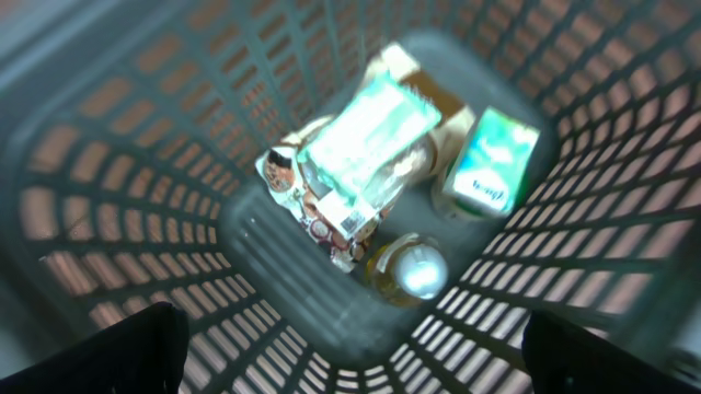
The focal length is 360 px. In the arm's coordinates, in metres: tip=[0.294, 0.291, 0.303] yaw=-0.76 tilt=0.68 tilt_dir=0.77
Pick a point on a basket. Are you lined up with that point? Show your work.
Basket: at (157, 89)
Going straight down, the gripper lands at: (340, 290)
Error right in the image ≈ -0.113 m
Error up in the image ≈ 0.120 m
Image right, in the arm's axes = (cos(yaw), sin(yaw)) = (cos(-0.76), sin(-0.76)) = (0.725, -0.689)
Image up, in the arm's axes = (-sin(yaw), cos(yaw)) = (0.689, 0.725)
Move = error right * image right + error up * image up = -0.113 * (0.725, -0.689) + 0.120 * (0.689, 0.725) = (0.001, 0.165) m
Goal = tip + move = (0.294, 0.291) + (0.001, 0.165) = (0.295, 0.456) m
Length of the move = sqrt(0.001^2 + 0.165^2) = 0.165 m
Lined up (within 0.02 m)? 0.165 >= 0.02, so no
